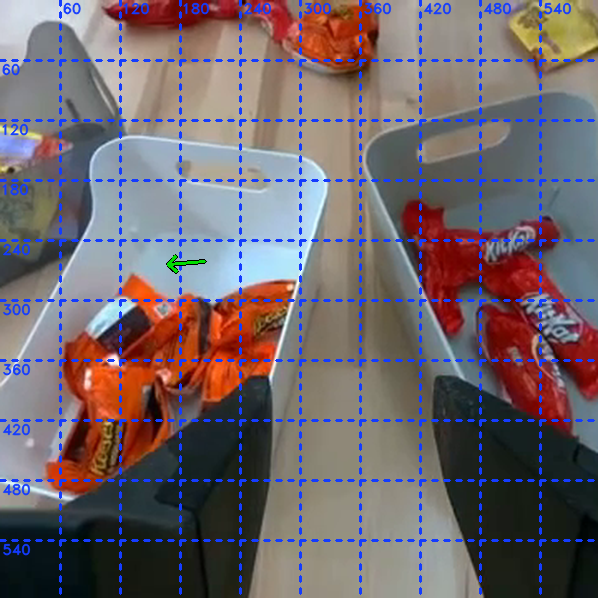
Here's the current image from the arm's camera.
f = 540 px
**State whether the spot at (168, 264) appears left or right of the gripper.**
Left

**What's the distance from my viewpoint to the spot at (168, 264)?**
Around 35.4 centimetres

